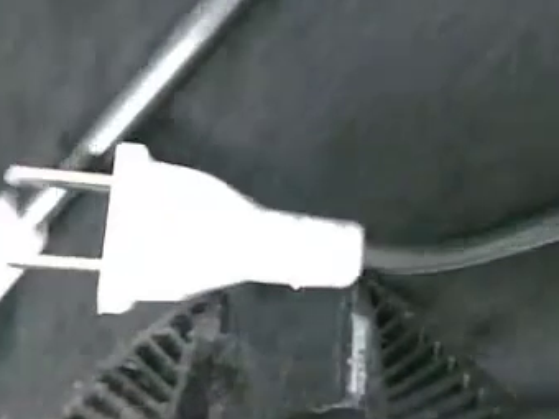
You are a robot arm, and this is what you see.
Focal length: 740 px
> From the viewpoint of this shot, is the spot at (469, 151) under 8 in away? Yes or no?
Yes
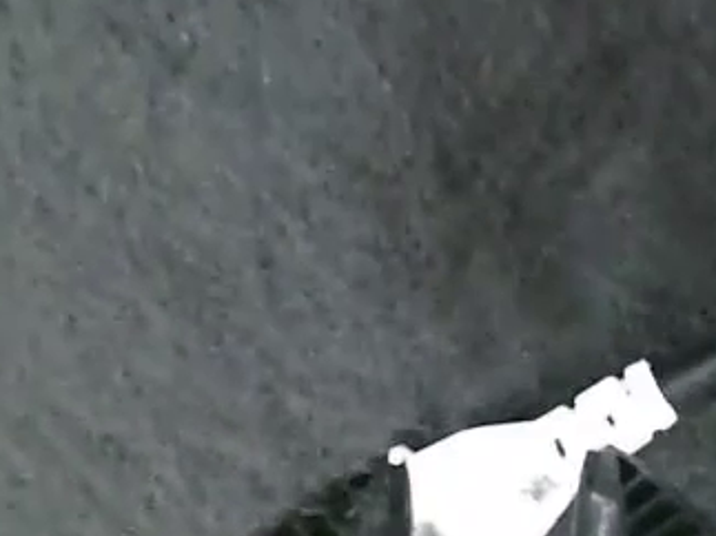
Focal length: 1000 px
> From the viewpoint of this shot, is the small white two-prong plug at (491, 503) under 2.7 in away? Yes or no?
No
